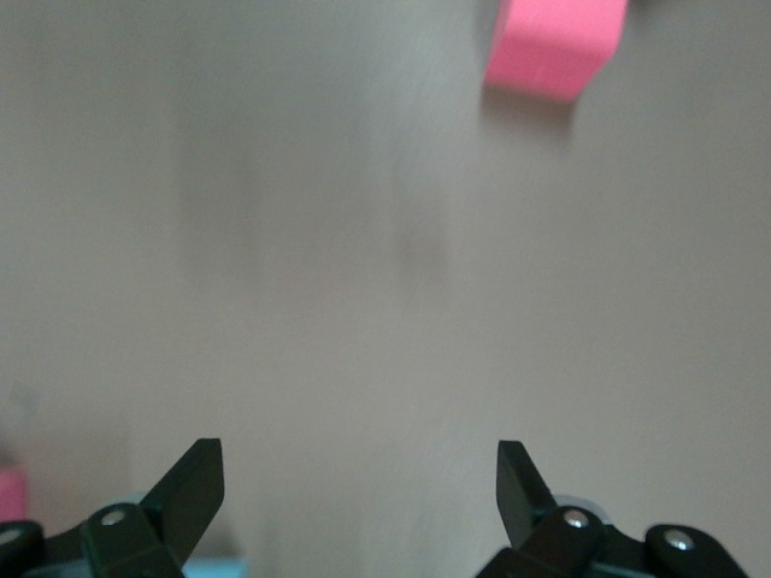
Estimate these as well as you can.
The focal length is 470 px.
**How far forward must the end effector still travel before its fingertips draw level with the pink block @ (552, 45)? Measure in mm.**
around 100 mm

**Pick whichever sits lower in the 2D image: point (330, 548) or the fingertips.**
point (330, 548)

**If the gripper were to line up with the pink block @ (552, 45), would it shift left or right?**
right

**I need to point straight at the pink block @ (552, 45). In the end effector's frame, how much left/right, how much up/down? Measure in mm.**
right: 97 mm / up: 187 mm

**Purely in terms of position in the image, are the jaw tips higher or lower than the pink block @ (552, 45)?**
lower

